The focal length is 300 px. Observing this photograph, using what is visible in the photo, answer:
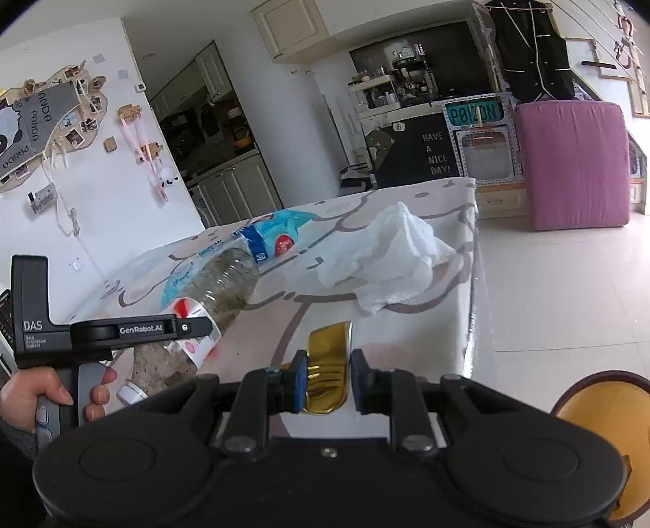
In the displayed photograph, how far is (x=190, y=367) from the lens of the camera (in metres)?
0.26

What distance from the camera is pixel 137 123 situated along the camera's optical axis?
1.03 metres

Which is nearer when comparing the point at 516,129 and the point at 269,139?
the point at 516,129

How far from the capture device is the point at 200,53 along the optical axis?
1.87 m

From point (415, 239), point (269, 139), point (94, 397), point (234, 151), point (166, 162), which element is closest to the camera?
point (94, 397)

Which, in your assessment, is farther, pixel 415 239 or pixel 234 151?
pixel 234 151

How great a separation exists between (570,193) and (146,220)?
2188mm

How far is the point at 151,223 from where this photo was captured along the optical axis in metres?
1.16

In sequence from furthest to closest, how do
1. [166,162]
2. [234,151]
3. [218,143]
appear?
1. [218,143]
2. [234,151]
3. [166,162]

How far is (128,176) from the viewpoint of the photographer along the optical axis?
1.04 m

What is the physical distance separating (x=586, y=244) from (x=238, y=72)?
267.2cm

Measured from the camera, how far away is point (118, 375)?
1.028ft

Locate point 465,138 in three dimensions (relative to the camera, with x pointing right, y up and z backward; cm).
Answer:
(81.8, 88.4, -158.5)

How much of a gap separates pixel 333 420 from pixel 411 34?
95.98 inches

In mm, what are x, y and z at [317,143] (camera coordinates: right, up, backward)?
(-119, 1093, -2211)

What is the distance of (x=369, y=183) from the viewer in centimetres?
229.4

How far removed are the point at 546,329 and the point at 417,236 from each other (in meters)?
1.09

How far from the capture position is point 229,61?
1.83 meters

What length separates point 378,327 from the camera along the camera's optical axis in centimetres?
23.8

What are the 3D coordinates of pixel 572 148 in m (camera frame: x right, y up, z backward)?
(1.312, 0.732, -1.139)

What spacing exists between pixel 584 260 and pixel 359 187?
1.75 metres

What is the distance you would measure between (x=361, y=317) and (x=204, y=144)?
136.38 inches

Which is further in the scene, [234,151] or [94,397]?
[234,151]
